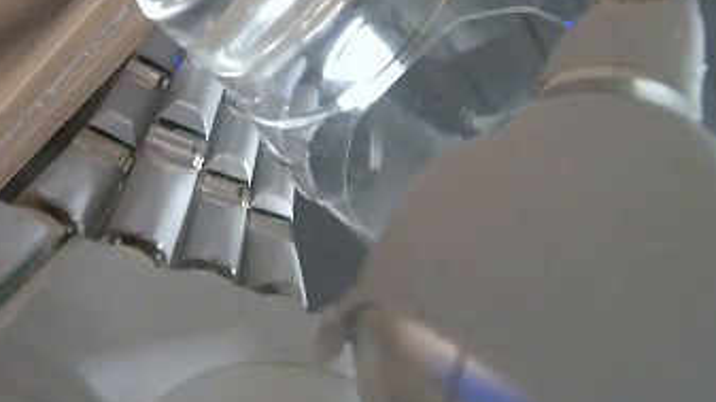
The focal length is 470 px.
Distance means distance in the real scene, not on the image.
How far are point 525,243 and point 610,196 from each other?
0.012 metres

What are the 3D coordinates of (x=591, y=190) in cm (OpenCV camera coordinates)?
(2.6, -0.1, 6.3)

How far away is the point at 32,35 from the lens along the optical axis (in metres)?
0.142

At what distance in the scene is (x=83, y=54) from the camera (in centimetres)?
24.9

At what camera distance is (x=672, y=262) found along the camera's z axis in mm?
61

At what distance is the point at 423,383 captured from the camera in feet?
0.177

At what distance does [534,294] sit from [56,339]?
5.6 cm

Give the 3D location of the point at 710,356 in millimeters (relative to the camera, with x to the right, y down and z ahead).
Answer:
(34, 14, 58)

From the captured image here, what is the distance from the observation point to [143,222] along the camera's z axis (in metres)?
0.094

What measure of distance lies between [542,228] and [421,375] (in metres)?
0.021

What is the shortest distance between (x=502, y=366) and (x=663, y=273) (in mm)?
21

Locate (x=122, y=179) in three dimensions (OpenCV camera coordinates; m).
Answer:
(-0.054, -0.004, 0.100)

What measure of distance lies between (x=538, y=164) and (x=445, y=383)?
0.091 ft

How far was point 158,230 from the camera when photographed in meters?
0.096

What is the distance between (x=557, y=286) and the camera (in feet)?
0.187

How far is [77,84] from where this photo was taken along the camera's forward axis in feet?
1.056

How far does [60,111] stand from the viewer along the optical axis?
36.5 centimetres
